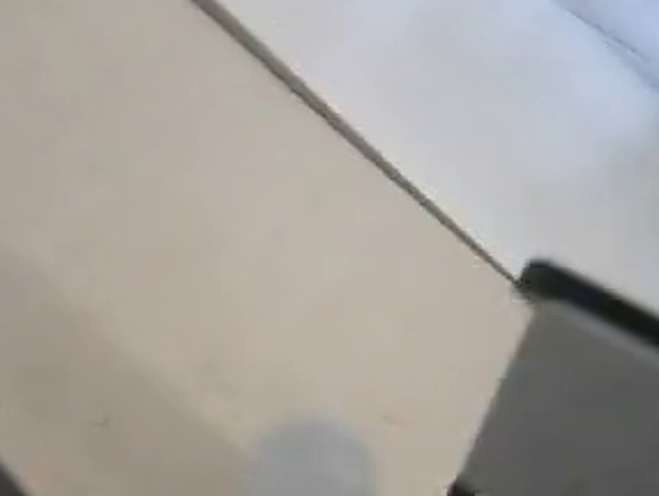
[request] For this image, determine the depth of the point at (x=332, y=88). In cm, please. Answer in JSON.
[reply] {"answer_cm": 85.9}
[request] How far from the camera would you say the point at (x=517, y=268) is? In cm, please. Answer in JSON.
[reply] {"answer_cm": 84.0}
[request] Camera-to-point at (x=125, y=474) range? In cm, please. Answer in JSON.
[reply] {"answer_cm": 47.9}
